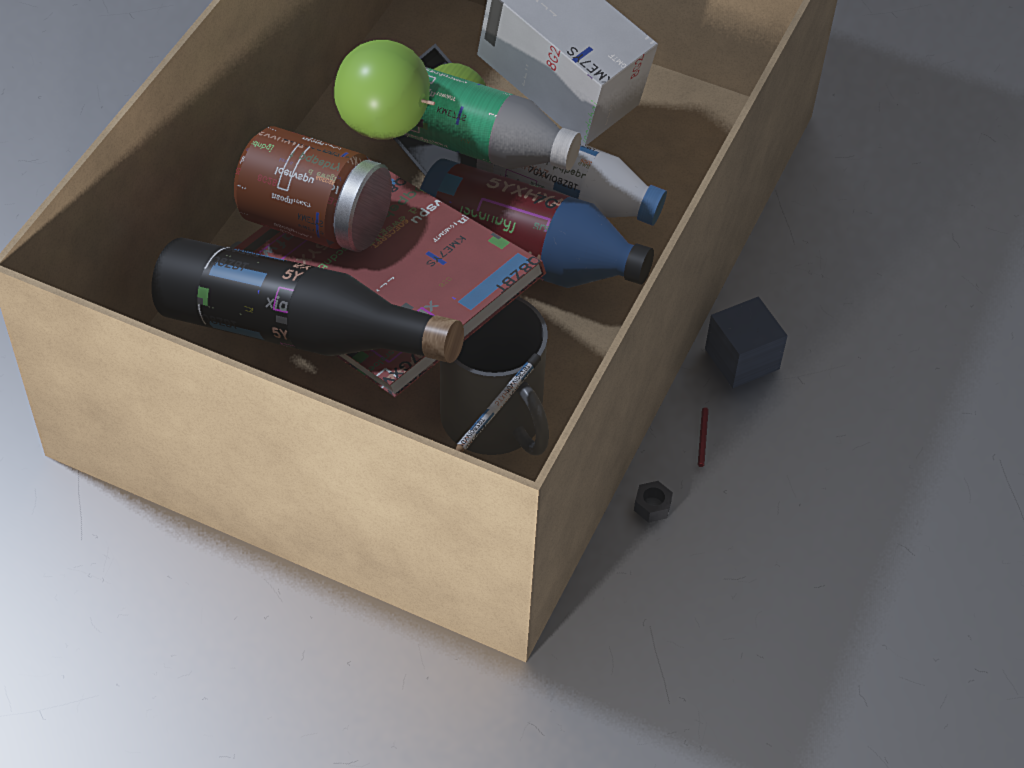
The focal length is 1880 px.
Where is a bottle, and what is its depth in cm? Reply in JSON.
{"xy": [492, 125], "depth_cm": 142.5}
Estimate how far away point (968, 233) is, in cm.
157.6
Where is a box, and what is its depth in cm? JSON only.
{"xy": [569, 59], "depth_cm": 144.7}
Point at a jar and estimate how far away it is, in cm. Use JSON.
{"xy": [312, 189], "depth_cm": 136.7}
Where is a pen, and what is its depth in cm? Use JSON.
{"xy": [498, 403], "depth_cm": 132.4}
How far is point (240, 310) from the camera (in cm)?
132.6
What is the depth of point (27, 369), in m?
1.323
